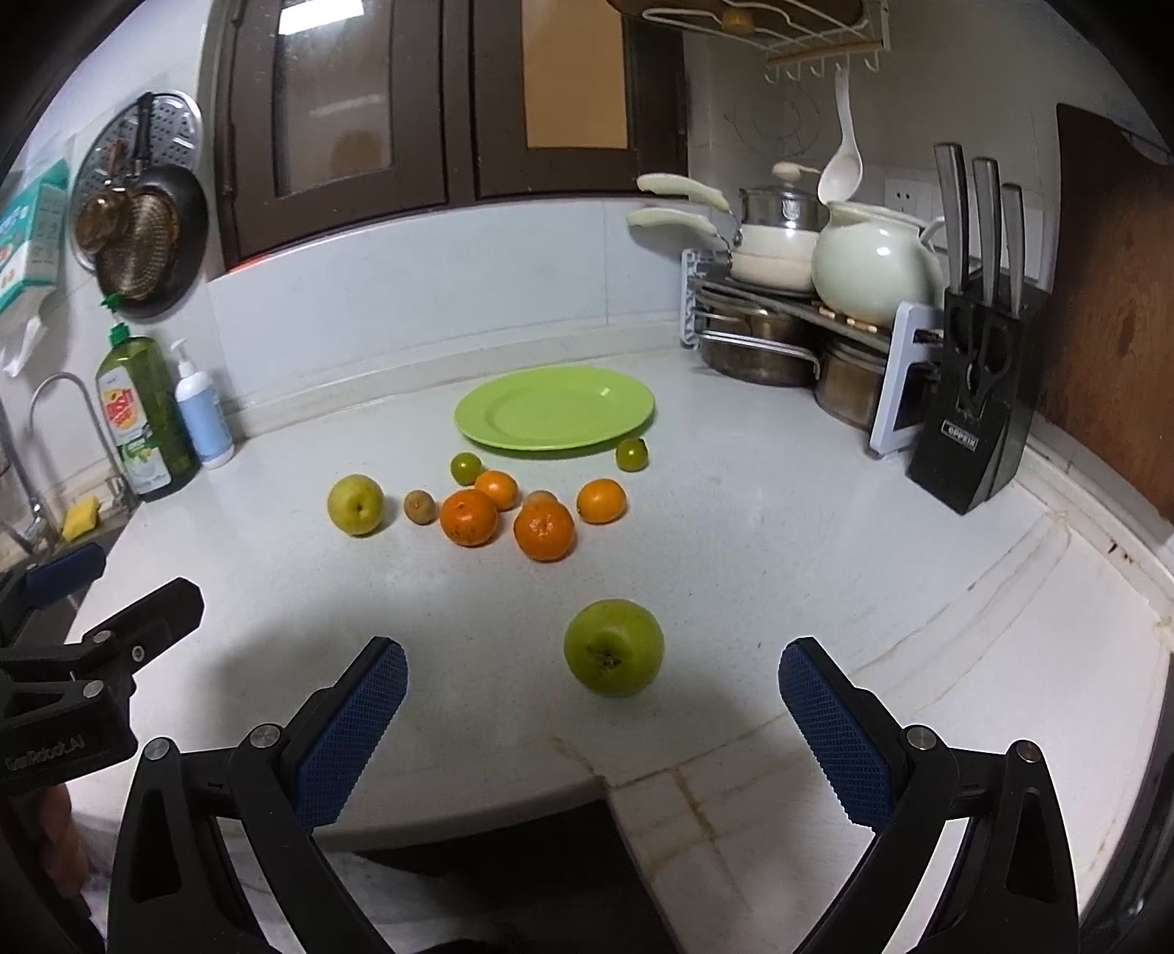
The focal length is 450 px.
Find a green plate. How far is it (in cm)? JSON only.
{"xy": [555, 408], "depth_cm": 51.2}
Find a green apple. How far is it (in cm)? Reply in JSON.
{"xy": [613, 646], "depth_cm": 20.6}
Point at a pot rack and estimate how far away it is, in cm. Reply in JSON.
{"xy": [902, 377], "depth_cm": 35.3}
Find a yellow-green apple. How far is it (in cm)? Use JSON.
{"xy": [354, 503], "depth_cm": 32.1}
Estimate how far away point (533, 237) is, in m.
0.56
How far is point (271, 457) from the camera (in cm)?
47.5
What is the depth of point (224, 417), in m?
0.50
